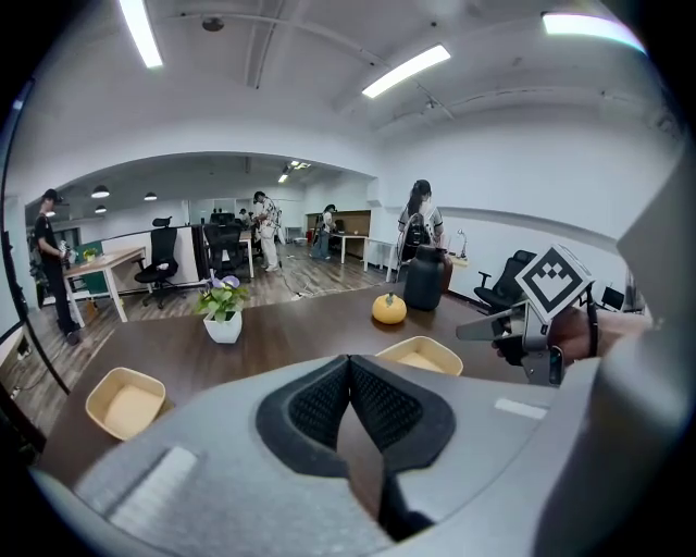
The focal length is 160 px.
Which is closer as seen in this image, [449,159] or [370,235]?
[449,159]

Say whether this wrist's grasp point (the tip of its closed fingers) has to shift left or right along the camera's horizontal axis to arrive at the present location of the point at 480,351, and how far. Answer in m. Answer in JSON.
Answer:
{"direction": "right", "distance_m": 0.331}

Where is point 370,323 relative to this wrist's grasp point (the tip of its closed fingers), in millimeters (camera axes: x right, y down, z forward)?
(59, 77, 341)

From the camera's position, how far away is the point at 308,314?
0.47 m

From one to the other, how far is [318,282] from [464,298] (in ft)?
8.29

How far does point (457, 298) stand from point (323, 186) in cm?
534.1

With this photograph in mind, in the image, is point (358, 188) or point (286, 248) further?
point (286, 248)

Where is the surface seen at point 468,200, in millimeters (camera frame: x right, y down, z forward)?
(1846, -1168, 2020)

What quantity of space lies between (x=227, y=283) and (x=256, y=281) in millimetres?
2678

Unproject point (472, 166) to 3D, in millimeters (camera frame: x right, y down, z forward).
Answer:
(1879, -1653, 1809)

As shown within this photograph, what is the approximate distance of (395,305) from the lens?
0.44 meters

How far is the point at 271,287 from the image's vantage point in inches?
96.11

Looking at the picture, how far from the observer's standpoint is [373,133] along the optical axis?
9.299ft

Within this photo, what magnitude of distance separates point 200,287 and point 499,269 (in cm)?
462.5

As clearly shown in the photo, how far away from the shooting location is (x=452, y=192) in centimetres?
217.9

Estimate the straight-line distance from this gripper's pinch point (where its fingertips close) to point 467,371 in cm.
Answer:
33.6

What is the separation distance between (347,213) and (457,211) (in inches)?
128.46

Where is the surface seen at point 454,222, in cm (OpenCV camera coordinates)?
(177.0, -90.9, 234.5)

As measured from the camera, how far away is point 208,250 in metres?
2.15

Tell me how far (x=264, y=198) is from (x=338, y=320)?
328.9 cm

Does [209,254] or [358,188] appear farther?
[358,188]

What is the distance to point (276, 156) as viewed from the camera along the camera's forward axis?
2232mm

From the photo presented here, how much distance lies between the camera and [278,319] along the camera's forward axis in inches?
17.28

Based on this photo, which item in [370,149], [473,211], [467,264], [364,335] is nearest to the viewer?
[364,335]

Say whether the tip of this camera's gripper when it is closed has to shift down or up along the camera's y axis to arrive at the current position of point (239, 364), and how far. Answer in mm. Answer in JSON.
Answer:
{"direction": "down", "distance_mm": 122}

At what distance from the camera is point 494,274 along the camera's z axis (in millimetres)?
1940

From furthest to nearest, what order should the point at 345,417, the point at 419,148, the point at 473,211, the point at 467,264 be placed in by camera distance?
the point at 419,148, the point at 473,211, the point at 467,264, the point at 345,417
